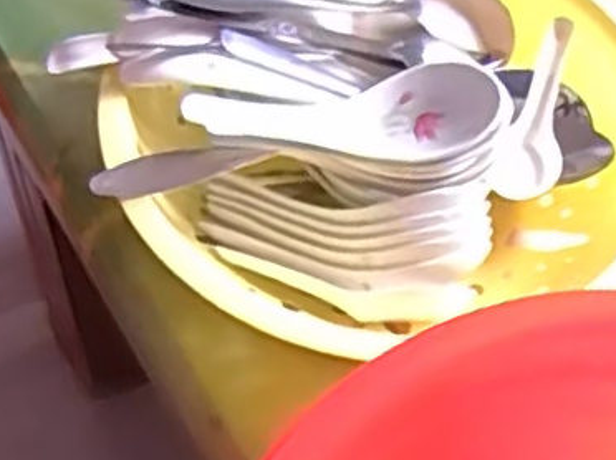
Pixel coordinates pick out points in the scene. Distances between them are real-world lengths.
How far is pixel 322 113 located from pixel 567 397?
0.159m

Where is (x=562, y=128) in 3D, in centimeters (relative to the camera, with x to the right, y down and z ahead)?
(12.1, -4.9, 49.2)

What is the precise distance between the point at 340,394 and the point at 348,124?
14.1cm

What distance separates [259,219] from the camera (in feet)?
1.526

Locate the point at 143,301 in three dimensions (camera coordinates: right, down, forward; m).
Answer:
(-0.076, 0.033, 0.477)

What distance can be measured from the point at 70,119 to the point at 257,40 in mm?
116

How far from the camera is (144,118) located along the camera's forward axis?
0.484 metres

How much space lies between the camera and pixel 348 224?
0.450 meters

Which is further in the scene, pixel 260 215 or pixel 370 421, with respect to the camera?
pixel 260 215

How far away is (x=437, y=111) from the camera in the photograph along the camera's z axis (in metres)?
0.448

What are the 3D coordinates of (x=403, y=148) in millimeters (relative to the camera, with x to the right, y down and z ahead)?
(41, -35, 444)

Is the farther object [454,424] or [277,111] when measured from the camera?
[277,111]

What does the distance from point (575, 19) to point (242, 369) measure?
239 mm

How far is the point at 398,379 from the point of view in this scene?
1.177 feet

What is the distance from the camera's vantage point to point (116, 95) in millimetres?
458

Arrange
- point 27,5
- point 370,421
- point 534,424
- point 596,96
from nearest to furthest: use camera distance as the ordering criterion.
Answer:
1. point 370,421
2. point 534,424
3. point 596,96
4. point 27,5

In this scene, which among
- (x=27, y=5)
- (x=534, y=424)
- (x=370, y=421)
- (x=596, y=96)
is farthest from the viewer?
(x=27, y=5)

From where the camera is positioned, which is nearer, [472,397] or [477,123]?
[472,397]

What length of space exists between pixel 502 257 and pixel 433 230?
0.068m

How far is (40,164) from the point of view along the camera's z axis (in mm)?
525

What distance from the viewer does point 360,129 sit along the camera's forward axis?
0.449 metres

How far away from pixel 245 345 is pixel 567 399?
140mm

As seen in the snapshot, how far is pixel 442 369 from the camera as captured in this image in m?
0.364
